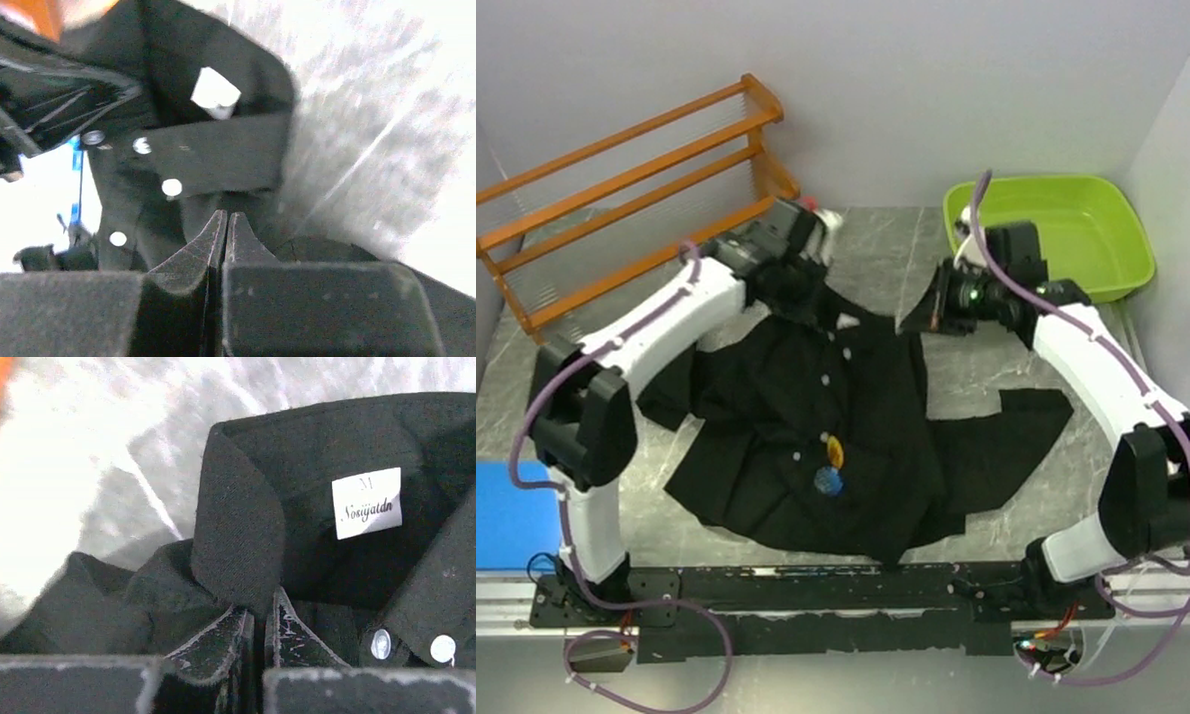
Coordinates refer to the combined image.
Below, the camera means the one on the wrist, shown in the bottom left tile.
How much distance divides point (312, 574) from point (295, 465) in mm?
55

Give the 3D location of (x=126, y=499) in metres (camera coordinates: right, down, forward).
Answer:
(-0.076, -0.025, 0.279)

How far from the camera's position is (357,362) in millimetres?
260

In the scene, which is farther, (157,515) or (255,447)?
(157,515)

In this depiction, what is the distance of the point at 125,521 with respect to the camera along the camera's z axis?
0.282 metres

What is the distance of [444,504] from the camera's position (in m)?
0.166

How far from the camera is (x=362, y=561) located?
18.2 cm

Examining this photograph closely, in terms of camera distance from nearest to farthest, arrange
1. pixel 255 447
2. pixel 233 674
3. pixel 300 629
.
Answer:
1. pixel 233 674
2. pixel 300 629
3. pixel 255 447

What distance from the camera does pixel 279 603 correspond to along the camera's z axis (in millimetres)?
116

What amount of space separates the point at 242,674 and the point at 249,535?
0.173ft

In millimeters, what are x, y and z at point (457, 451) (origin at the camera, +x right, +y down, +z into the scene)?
(94, -36, 157)

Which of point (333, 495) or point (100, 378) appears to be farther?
point (100, 378)

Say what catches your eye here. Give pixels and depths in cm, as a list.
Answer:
- white neck label [365,503]: 16.8 cm

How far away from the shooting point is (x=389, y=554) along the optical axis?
17.8cm

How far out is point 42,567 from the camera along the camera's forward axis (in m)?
0.288

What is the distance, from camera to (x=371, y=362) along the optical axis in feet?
0.854

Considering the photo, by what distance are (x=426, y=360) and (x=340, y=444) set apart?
161mm

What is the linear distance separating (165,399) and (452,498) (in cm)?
19.0
